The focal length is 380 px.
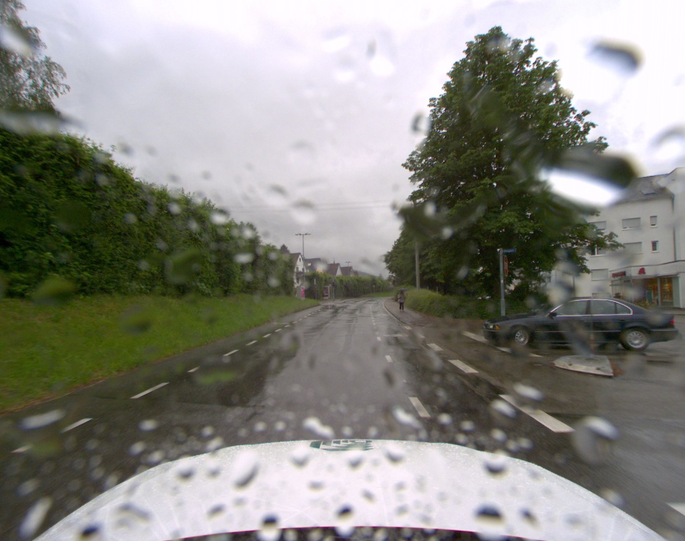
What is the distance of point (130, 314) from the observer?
38.3ft

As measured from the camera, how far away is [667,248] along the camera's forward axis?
4403 centimetres

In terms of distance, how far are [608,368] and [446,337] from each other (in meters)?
6.12

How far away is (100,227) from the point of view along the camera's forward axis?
11417 mm

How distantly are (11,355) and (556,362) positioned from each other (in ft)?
34.1

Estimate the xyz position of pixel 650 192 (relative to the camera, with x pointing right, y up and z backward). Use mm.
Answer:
(35759, 8816, -45656)

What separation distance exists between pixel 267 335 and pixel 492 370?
9103 millimetres

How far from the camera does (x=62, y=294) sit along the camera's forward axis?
10070mm

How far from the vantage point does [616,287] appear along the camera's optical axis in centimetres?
4065

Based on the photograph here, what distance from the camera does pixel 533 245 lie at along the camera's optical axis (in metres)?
18.3

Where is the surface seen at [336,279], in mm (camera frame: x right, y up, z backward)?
(-1385, -1839, -72360)

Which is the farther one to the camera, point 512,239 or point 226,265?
point 226,265

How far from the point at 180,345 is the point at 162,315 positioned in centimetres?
270

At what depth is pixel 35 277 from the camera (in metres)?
9.33

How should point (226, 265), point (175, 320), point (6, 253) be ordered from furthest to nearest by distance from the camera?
point (226, 265)
point (175, 320)
point (6, 253)

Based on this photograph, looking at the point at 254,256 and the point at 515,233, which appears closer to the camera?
the point at 515,233

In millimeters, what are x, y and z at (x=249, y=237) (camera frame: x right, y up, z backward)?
(-7022, 2327, -28441)

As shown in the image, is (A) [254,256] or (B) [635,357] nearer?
(B) [635,357]

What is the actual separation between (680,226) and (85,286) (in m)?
55.4

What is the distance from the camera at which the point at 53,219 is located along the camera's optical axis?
9.78 m

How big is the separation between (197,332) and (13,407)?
25.2ft

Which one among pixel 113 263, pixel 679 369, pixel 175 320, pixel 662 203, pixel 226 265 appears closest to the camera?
pixel 679 369

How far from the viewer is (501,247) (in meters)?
18.2
